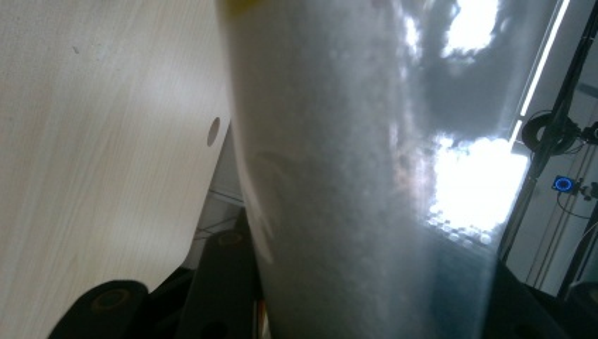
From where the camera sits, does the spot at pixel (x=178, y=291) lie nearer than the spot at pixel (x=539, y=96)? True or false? true
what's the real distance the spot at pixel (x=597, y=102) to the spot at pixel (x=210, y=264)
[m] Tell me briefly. The distance is about 2.46 metres.
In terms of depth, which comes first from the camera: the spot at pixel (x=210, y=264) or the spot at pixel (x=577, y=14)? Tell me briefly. The spot at pixel (x=210, y=264) is closer.
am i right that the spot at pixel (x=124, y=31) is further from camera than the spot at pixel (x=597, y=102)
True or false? false
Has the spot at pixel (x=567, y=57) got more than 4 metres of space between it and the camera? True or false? false
